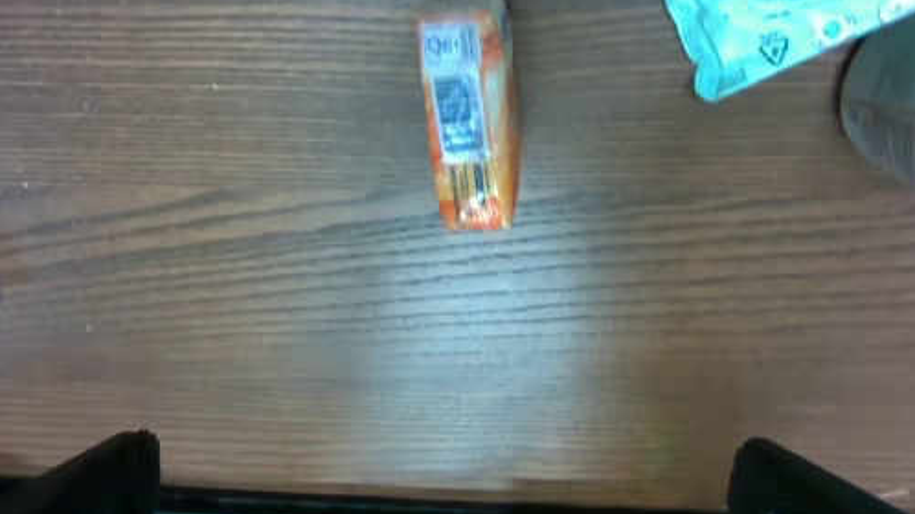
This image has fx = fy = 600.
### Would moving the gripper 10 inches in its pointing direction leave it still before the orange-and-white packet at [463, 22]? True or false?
false

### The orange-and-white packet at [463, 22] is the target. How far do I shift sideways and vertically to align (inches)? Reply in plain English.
Go 0.1 inches right and 2.3 inches up.

